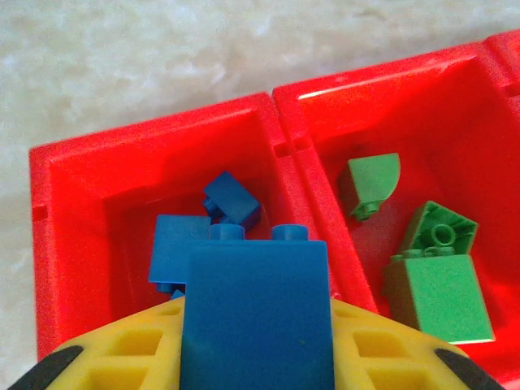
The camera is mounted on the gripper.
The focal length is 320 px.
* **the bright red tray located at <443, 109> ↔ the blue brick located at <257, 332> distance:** 19.3 cm
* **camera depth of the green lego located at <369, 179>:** 19.2 cm
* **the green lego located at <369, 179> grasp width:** 3.6 cm
